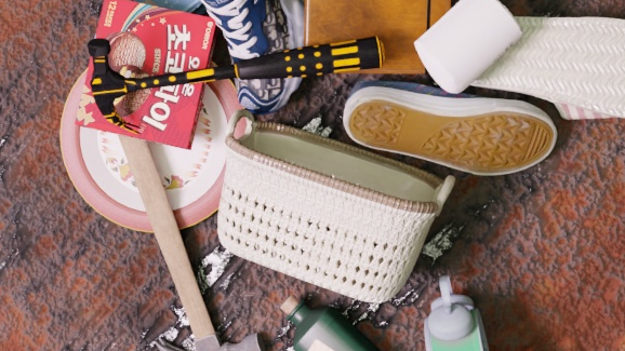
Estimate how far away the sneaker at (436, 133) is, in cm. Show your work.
Opposite edges: (342, 112), (553, 147)
Actual size across the view ≈ 23.8 cm
Apparent size = √((553 − 342)² + (147 − 112)²) = 214 px
Focal length ≈ 990 px
Distance from the camera = focal length × actual size ÷ apparent size = 990 × 23.8 ÷ 214 = 110.1 cm
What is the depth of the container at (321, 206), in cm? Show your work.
Opposite edges: (224, 140), (441, 209)
Actual size across the view ≈ 24.7 cm
Apparent size = √((441 − 224)² + (209 − 140)²) = 228 px
Distance from the camera = focal length × actual size ÷ apparent size = 990 × 24.7 ÷ 228 = 107.2 cm
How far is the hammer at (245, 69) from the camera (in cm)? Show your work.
Opposite edges: (91, 67), (381, 65)
Actual size across the view ≈ 31.5 cm
Apparent size = √((381 − 91)² + (67 − 65)²) = 290 px
Distance from the camera = focal length × actual size ÷ apparent size = 990 × 31.5 ÷ 290 = 107.5 cm
